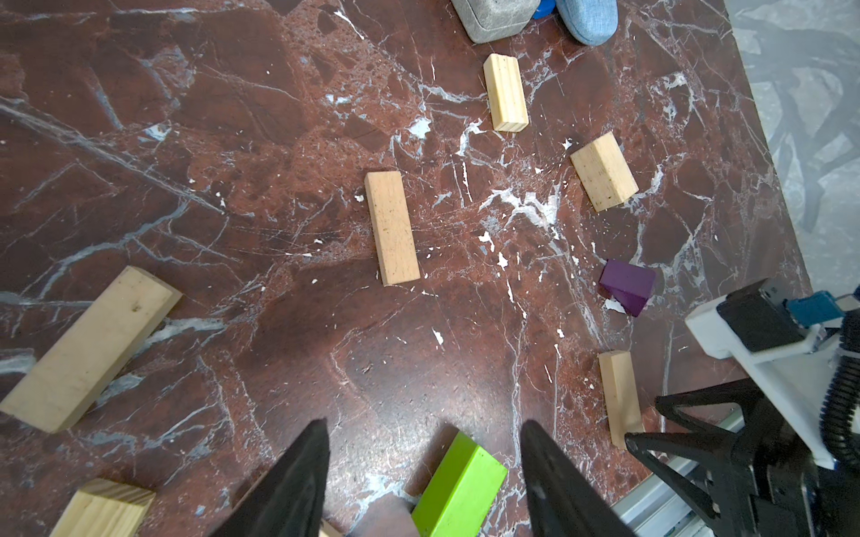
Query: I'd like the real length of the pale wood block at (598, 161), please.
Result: around 6.0 cm
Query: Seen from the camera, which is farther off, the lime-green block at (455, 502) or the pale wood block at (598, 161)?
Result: The pale wood block, I'd say.
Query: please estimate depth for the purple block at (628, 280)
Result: I'd estimate 28.9 cm.
